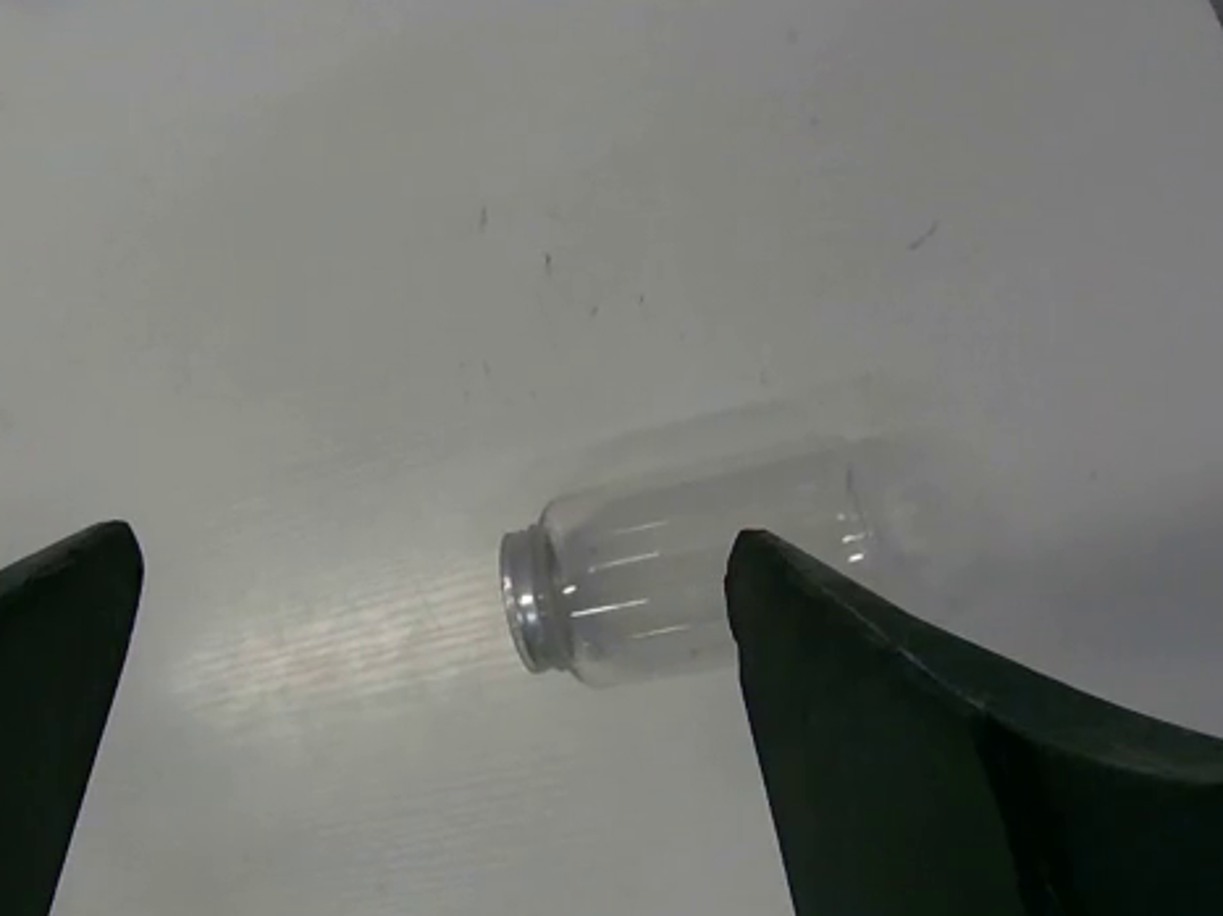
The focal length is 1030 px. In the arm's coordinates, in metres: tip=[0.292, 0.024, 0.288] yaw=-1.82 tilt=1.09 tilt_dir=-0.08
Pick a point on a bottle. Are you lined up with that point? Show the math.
Bottle: at (615, 578)
Going straight down, the gripper lands at: (661, 599)
Gap right in the picture ≈ -0.017 m
Gap up in the picture ≈ 0.008 m
Picture right, in the arm's axes = (cos(yaw), sin(yaw)) = (cos(-1.82), sin(-1.82)) = (-0.247, -0.969)
Picture up, in the arm's axes = (-sin(yaw), cos(yaw)) = (0.969, -0.247)
Move = gap right × picture right + gap up × picture up = -0.017 × (-0.247, -0.969) + 0.008 × (0.969, -0.247) = (0.012, 0.014) m
New position = tip + move = (0.292, 0.024) + (0.012, 0.014) = (0.304, 0.038) m
Distance to move = √(0.012² + 0.014²) = 0.018 m
Lined up (within 0.02 m)? 0.018 < 0.02, so yes
